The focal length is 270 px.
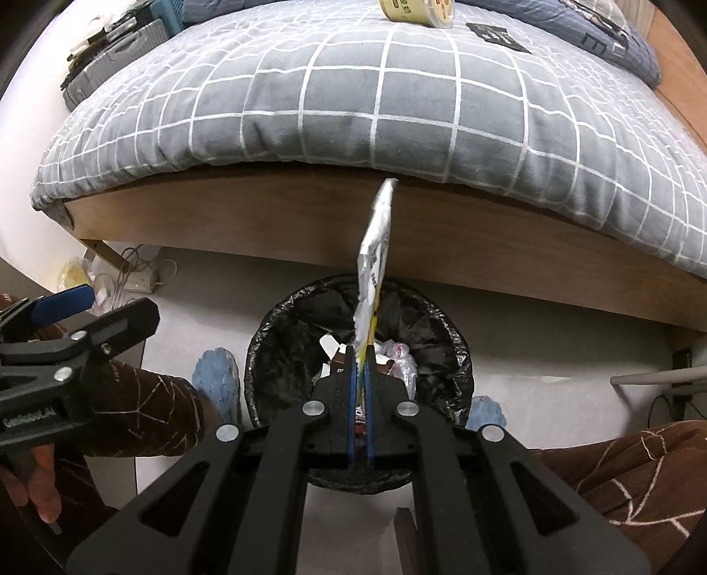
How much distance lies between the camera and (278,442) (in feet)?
0.203

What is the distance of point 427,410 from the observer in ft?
0.253

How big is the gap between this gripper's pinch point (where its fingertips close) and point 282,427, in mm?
65

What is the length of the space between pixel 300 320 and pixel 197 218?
0.205 m

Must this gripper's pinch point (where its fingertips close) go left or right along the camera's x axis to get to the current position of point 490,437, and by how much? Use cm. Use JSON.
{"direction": "right", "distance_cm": 3.6}

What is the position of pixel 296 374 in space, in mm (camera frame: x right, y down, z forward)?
(-104, 140, 423)

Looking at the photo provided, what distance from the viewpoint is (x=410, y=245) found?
11.42 inches

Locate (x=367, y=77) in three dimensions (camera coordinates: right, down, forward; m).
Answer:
(0.005, -0.136, 0.137)

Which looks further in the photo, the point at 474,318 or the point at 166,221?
the point at 474,318

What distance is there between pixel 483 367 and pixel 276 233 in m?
0.501

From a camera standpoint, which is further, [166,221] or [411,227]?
[166,221]

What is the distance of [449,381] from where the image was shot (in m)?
0.307

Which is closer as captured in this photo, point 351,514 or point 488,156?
point 488,156

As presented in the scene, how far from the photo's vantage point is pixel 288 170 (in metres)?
0.220

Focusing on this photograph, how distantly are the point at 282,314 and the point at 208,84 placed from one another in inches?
11.20

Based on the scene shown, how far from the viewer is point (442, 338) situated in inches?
13.17

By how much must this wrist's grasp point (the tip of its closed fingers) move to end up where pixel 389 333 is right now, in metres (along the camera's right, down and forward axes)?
(0.049, 0.038, 0.320)

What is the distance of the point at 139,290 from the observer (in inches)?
25.37

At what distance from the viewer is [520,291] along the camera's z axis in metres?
0.331

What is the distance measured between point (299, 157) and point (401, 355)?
1.158ft

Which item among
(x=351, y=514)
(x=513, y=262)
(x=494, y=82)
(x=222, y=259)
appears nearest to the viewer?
(x=494, y=82)

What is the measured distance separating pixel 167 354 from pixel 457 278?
2.363 feet

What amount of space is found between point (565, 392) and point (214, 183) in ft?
2.619

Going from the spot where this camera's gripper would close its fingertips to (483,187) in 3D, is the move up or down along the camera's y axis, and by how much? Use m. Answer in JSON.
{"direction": "up", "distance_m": 0.108}

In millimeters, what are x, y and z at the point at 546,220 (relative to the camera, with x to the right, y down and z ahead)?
(169, -62, 200)

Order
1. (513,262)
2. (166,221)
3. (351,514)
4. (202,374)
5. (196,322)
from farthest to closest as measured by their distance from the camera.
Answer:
(196,322) → (202,374) → (351,514) → (166,221) → (513,262)

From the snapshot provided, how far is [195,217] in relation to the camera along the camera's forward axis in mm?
304
